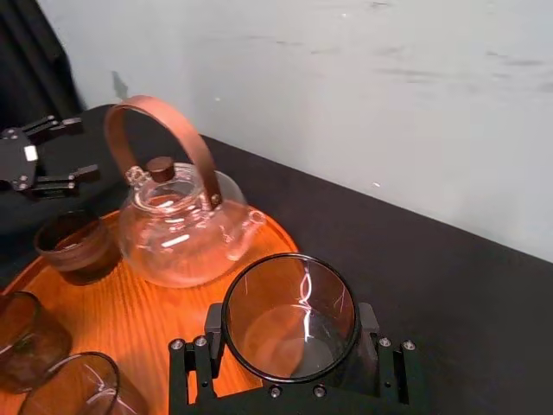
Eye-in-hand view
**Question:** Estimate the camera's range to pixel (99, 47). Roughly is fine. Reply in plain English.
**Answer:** Pixel (99, 47) lies at roughly 74 cm from the camera.

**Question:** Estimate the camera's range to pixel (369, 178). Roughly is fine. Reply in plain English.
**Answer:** Pixel (369, 178) lies at roughly 45 cm from the camera.

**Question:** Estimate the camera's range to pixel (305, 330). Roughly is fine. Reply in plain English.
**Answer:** Pixel (305, 330) lies at roughly 20 cm from the camera.

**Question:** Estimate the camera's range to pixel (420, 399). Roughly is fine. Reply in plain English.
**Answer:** Pixel (420, 399) lies at roughly 13 cm from the camera.

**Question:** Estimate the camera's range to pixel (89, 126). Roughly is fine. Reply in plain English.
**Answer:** Pixel (89, 126) lies at roughly 74 cm from the camera.

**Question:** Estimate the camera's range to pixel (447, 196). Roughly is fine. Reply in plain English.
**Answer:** Pixel (447, 196) lies at roughly 38 cm from the camera.

